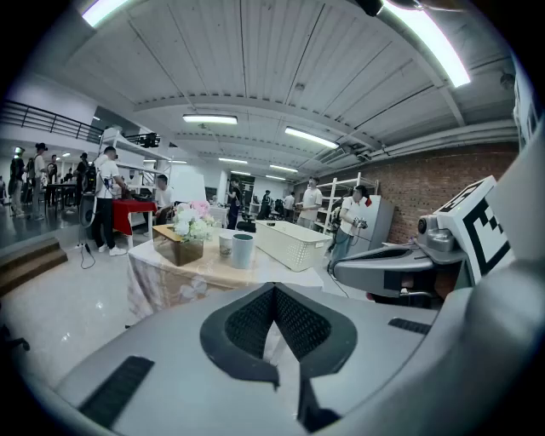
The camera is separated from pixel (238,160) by 5.00 m.
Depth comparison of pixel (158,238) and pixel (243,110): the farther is pixel (243,110).
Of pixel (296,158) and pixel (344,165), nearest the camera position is pixel (344,165).
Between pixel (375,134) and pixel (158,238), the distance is 3.71 m.
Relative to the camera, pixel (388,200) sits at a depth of 2.20 m.
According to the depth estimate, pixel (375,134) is 2.05 m from the camera.
